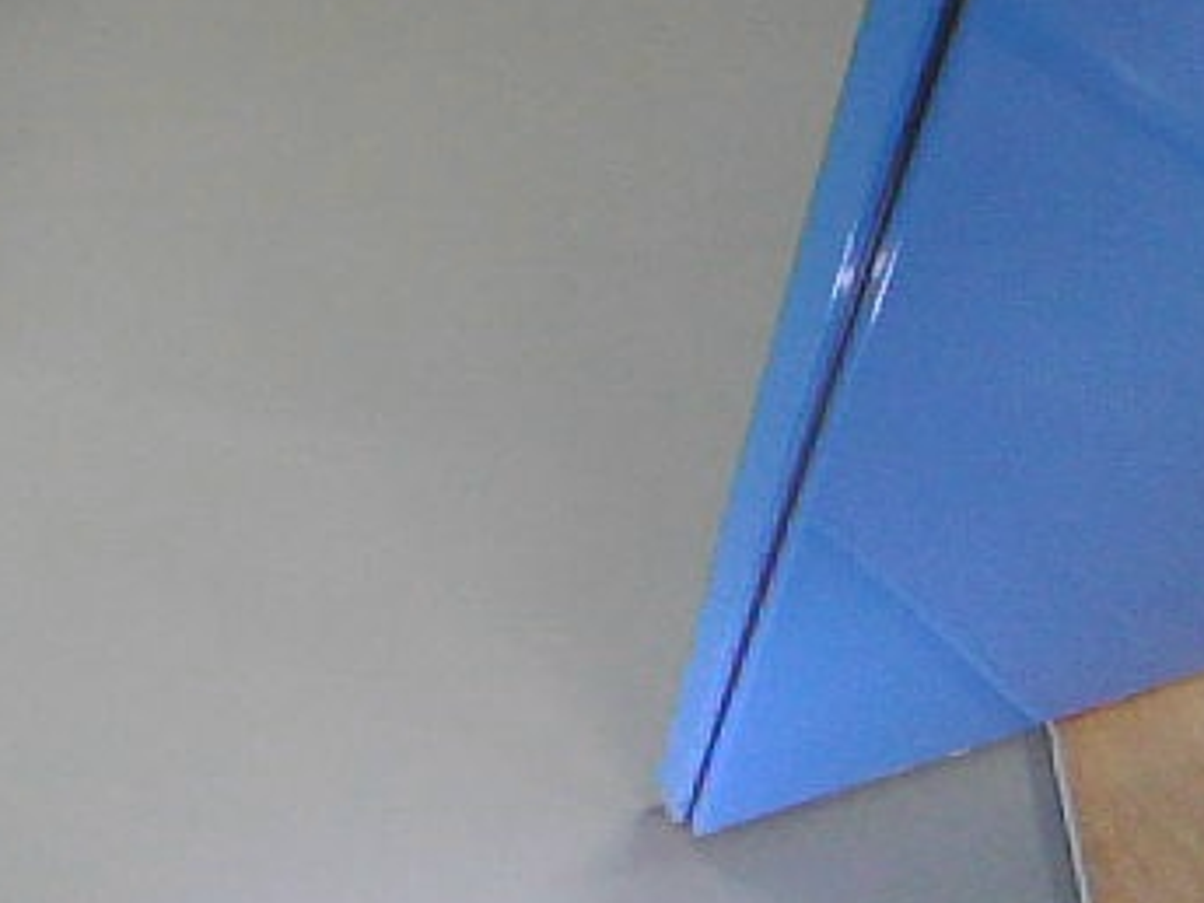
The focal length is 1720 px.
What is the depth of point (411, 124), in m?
1.774
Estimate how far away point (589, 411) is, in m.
1.545
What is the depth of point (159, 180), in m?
1.712
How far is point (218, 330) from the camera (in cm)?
159.7
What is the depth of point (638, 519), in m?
1.467
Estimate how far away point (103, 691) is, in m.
1.378
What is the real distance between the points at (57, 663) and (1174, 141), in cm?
96.3
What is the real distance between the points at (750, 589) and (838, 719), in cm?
23.0
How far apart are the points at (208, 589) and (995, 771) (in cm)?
64.1
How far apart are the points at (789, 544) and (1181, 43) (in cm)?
36.4
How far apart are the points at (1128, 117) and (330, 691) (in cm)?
83.9
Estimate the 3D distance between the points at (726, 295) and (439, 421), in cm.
30.2
